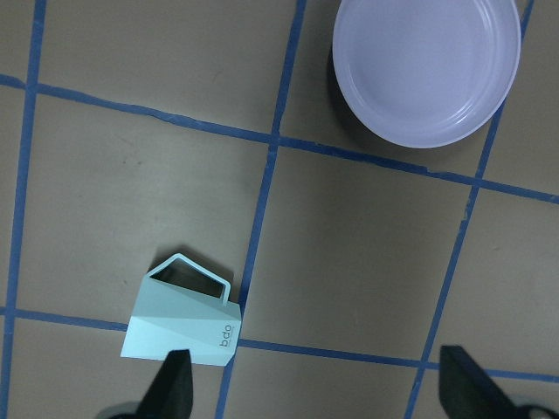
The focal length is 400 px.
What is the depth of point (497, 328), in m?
0.517
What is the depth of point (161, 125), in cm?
41.2
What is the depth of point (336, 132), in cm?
43.7
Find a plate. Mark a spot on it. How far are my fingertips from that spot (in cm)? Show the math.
Where the fingertips would meet: at (313, 356), depth ≈ 16.0 cm
Plate: at (425, 67), depth ≈ 43.0 cm
Ahead = object depth − fingertip depth = 43.0 − 16.0 = 27.0 cm
Right of the fingertips ≈ 14.0 cm
Down from the fingertips ≈ -21.0 cm
Distance = √(ahead² + right² + down²) = √(27.0² + 14.0² + (-21.0)²) = 37.0 cm
